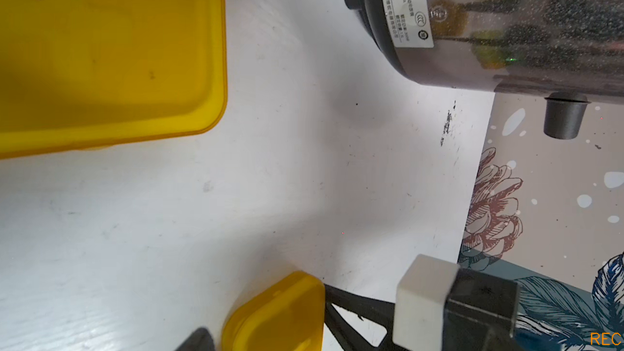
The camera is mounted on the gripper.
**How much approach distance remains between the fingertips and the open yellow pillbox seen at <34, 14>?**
3.9 centimetres

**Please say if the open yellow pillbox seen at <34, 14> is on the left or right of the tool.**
Left

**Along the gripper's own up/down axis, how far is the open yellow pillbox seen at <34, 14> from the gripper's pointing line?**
8.0 centimetres up

